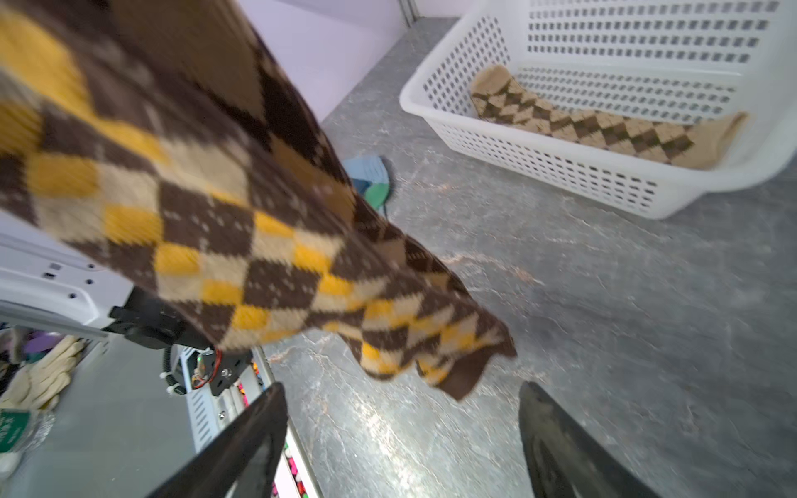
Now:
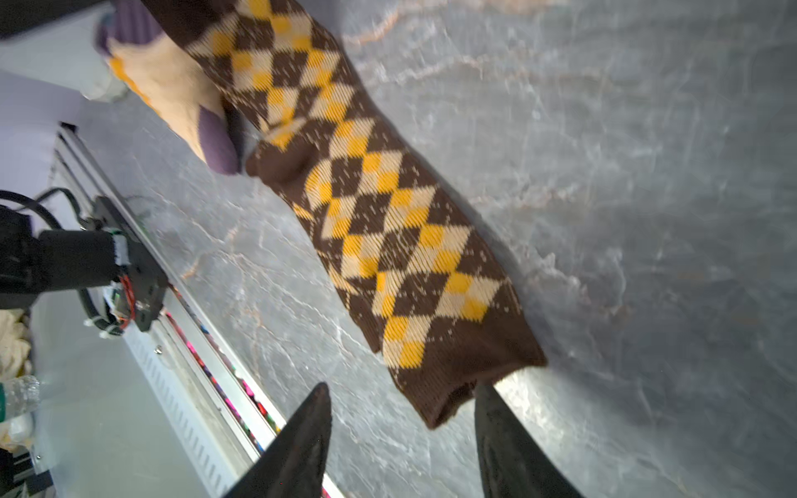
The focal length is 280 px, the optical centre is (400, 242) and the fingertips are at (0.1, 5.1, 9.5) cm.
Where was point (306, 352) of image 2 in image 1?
[359, 443]
